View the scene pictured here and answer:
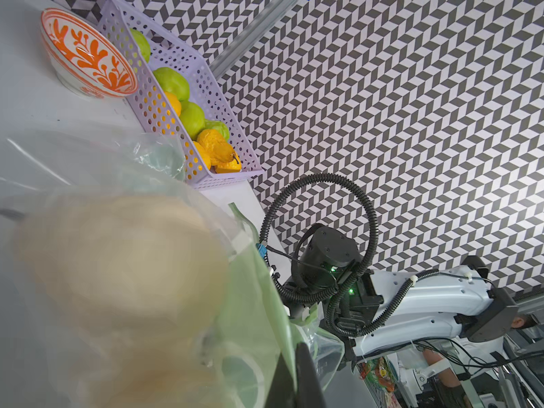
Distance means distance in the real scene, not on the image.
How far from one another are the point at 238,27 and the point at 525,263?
39.00 inches

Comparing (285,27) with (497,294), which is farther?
(285,27)

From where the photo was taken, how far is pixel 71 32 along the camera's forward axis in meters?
0.35

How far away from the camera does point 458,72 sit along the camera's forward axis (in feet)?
1.88

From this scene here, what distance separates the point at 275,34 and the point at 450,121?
0.54m

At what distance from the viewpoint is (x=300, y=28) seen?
27.21 inches

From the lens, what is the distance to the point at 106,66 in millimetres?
389

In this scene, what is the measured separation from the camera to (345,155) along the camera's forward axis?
0.69 metres

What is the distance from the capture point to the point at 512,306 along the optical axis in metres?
0.29

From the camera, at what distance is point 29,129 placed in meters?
0.29

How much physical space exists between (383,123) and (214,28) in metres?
0.52

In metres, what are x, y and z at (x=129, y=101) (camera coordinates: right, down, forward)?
(-0.258, -0.172, 0.438)

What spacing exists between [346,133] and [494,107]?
1.158 ft

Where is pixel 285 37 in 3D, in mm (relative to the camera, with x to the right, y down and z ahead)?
(45, -462, 707)

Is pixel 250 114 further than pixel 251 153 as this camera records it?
Yes

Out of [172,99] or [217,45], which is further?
[217,45]

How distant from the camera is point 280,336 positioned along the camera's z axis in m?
0.09
